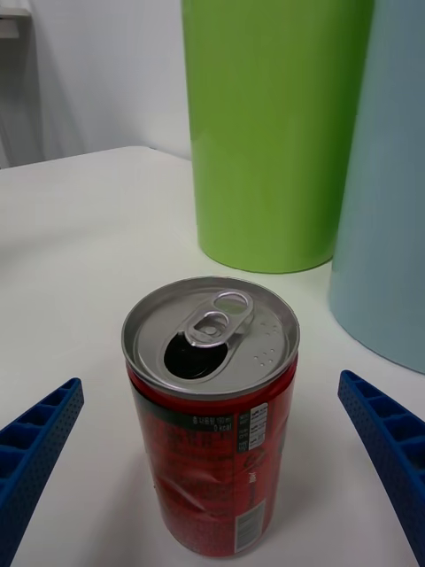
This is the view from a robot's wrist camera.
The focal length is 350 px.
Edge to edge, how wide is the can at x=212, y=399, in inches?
Approx. 1.8 inches.
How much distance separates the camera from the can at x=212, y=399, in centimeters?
Approx. 8.3 centimeters.
